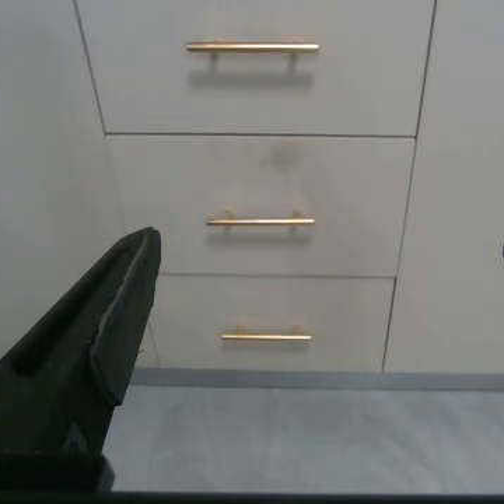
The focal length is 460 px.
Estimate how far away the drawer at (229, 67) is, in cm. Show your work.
Actual size ≈ 38.6 cm
Edges: (93, 67), (423, 67)
Size in the image = 423 − 93 = 330 px
Depth = focal length × actual size ÷ size in the image = 460 × 38.6 ÷ 330 = 53.8 cm
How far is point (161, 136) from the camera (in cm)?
58.6
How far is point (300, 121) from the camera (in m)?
0.571
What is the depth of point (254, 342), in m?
0.812
